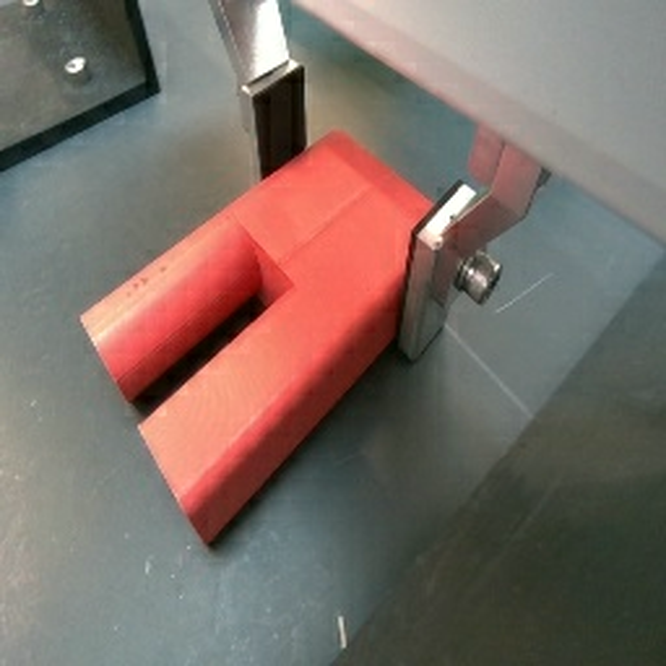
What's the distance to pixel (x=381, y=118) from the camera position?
0.199 meters, roughly.
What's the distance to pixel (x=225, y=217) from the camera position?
0.137 meters, roughly.
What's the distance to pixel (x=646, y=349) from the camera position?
0.110 meters, roughly.
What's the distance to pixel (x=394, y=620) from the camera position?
0.088 meters, roughly.
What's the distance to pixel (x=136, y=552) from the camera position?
0.107 meters, roughly.
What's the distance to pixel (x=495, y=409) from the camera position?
0.125 meters, roughly.
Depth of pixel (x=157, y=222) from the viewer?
Its depth is about 0.166 meters.
